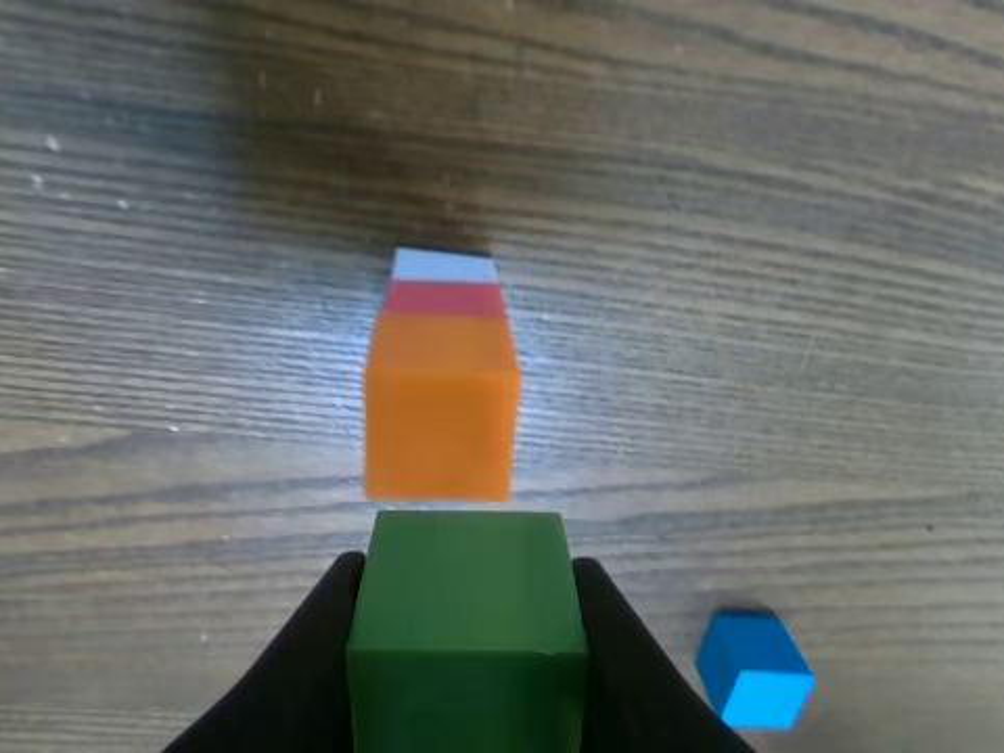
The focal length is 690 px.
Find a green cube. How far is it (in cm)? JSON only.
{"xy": [469, 639], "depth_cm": 7.8}
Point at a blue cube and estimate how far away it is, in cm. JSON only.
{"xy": [751, 666], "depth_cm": 22.3}
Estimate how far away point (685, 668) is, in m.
0.25
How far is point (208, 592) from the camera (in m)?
0.23
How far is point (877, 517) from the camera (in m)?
0.23
